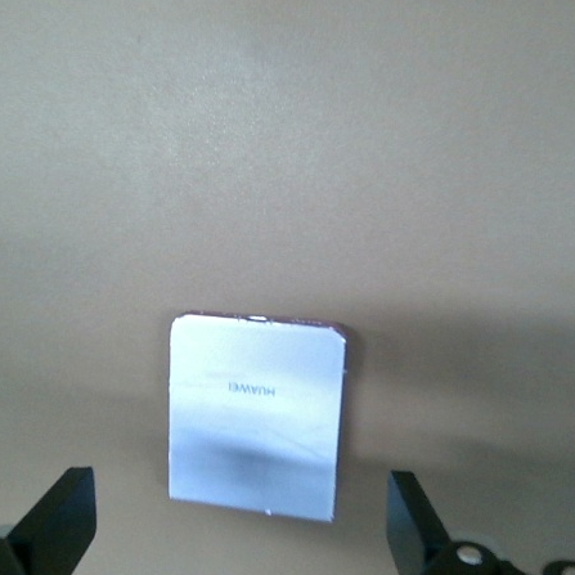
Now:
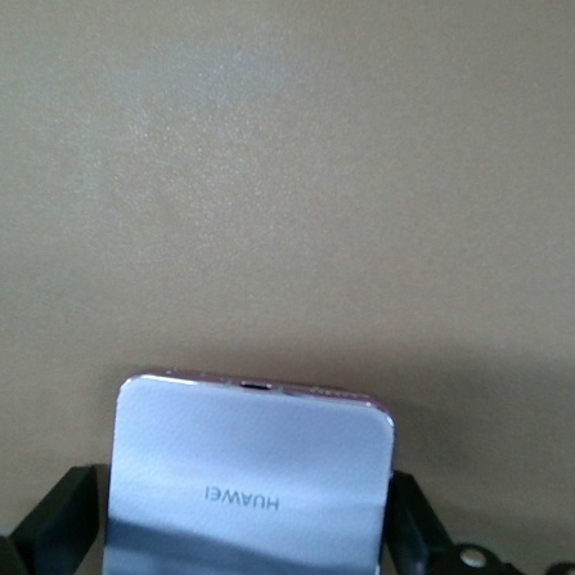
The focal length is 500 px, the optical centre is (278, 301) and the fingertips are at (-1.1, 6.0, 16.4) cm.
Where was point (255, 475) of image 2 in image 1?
[258, 375]
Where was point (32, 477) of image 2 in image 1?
[119, 385]
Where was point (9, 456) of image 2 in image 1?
[103, 372]
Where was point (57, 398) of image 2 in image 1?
[130, 333]
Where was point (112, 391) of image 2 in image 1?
[167, 327]
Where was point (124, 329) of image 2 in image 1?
[171, 286]
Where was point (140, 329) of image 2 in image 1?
[182, 286]
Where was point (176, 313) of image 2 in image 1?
[206, 274]
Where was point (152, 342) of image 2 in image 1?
[190, 294]
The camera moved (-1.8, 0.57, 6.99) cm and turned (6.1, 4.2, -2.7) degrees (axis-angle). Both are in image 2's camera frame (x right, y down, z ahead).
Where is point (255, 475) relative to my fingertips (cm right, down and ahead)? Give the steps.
Match in image 1: (258, 375)
Lens distortion: small
Corrected for the turn = (258, 375) rotated by (-6.1, -4.2, 2.7) degrees = (215, 429)
Disparity in y = 429 - 475 = -46 px
Pixels from centre = 429 - 301 = 128 px
Depth = (focal length * move down - pixels from centre * move ahead) / disparity = (500 * 0.57 - 128 * 6.99) / (-46) = (285 - 894.72) / (-46) = -609.72 / (-46) = 13.3 cm
Right of the camera = (x - centre x) * depth / focal length = (255 - 278) * 13.3 / 500 = -0.6 cm
Down from the camera = (y - centre y) * depth / focal length = (475 - 301) * 13.3 / 500 = 4.6 cm
Offset = (right, down, depth) - fingertips = (-0.6, 4.6, 13.3) - (-1.1, 6.0, 16.4) = (0.5, -1.4, -3.1) cm
Between the fingers? maybe
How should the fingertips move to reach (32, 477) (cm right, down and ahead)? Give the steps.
Match in image 1: (119, 385)
Lens distortion: small
Corrected for the turn = (119, 385) rotated by (-6.1, -4.2, 2.7) degrees = (68, 435)
Disparity in y = 435 - 477 = -42 px
Pixels from centre = 435 - 301 = 134 px
Depth = (focal length * move down - pixels from centre * move ahead) / disparity = (500 * 0.57 - 134 * 6.99) / (-42) = (285 - 936.66) / (-42) = -651.66 / (-42) = 15.5 cm
Right of the camera = (x - centre x) * depth / focal length = (32 - 278) * 15.5 / 500 = -7.6 cm
Down from the camera = (y - centre y) * depth / focal length = (477 - 301) * 15.5 / 500 = 5.5 cm
Offset = (right, down, depth) - fingertips = (-7.6, 5.5, 15.5) - (-1.1, 6.0, 16.4) = (-6.5, -0.5, -0.9) cm
Between the fingers? no
